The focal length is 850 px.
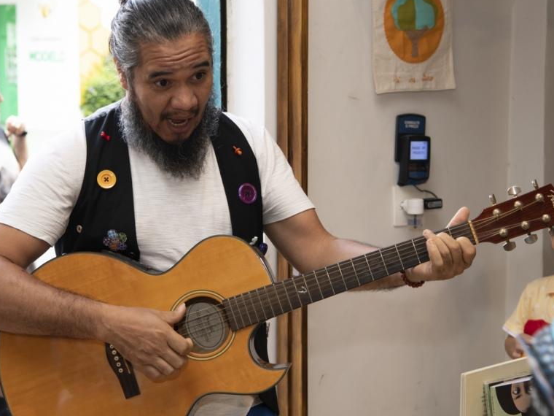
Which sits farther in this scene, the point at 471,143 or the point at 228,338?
the point at 471,143

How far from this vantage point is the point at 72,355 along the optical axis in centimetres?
190

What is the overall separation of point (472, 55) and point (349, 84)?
56 centimetres

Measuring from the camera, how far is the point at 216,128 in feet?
6.65

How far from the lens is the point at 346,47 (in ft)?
9.20

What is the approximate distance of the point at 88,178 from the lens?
1.90 metres

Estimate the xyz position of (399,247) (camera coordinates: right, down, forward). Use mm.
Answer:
(268, 87, 1847)

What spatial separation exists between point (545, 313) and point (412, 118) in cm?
80

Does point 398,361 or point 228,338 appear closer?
point 228,338

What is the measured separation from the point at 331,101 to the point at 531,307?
3.09 ft

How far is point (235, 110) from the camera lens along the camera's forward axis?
280 centimetres

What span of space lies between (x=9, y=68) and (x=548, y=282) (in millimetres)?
2836

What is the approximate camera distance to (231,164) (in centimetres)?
199

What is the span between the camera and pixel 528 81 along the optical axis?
123 inches

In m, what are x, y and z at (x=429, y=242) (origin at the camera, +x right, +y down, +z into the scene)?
(0.33, 0.07, 1.81)

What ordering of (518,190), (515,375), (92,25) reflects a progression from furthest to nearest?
1. (92,25)
2. (515,375)
3. (518,190)

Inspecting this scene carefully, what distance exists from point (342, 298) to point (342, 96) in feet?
2.24

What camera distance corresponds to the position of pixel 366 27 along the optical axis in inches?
112

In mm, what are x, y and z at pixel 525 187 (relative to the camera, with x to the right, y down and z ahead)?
(928, -77, 3140)

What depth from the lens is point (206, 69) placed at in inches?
75.2

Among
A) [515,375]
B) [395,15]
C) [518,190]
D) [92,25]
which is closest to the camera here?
[518,190]

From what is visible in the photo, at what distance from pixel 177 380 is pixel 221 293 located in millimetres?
214

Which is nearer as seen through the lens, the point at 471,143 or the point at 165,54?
the point at 165,54
